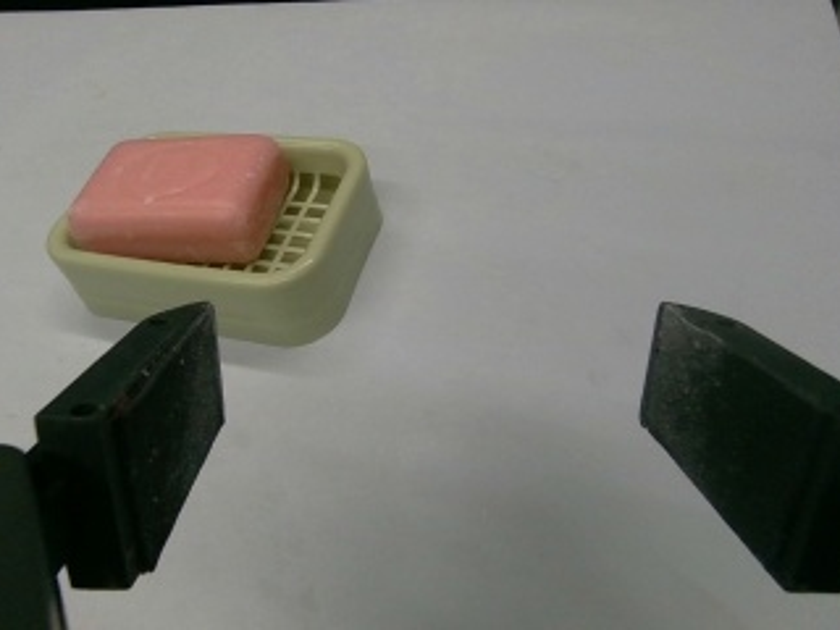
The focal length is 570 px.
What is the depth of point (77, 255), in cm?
21.8
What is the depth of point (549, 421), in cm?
18.2
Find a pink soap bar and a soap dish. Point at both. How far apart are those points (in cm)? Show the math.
Pink soap bar: at (182, 195), depth ≈ 21.3 cm
Soap dish: at (279, 295), depth ≈ 19.6 cm
Difference in the image plane ≈ 5.5 cm
Depth difference = 21.3 − 19.6 = 1.7 cm
Total distance = √(difference in the image plane² + depth difference²) = √(5.5² + 1.7²) = 5.8 cm
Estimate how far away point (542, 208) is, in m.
0.241
